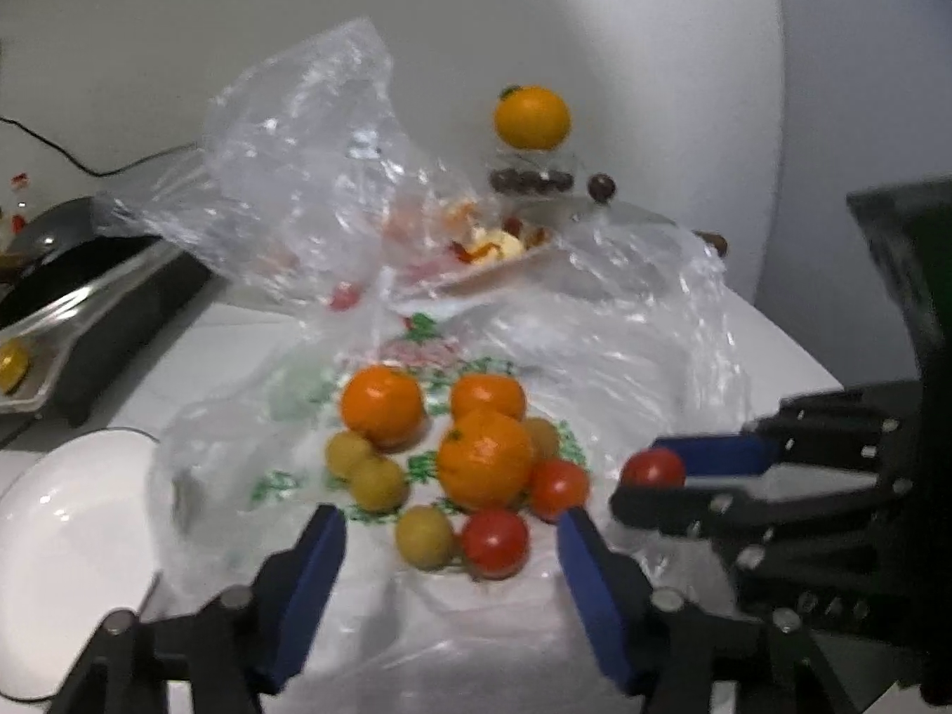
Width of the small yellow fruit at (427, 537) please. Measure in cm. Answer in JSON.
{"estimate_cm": 2.4}
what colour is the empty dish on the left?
It's white with a dark rim.
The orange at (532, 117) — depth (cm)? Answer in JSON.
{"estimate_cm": 42.6}
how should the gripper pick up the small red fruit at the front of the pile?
Close gently around its sides with light force so it doesn't get squashed, and avoid snagging the plastic under it.
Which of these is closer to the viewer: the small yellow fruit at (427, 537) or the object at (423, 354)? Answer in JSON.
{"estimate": "small yellow fruit"}
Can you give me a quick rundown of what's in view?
A clear plastic bag with green and red print is spread on a white table, with a mix of small round fruit in orange, red and yellow-brown on it. Dark gripper fingers with blue pads reach in from the bottom, and another dark gripper on the right holds a small red fruit. There's a white dish on the left, a stove-like appliance behind it, and more food at the back.
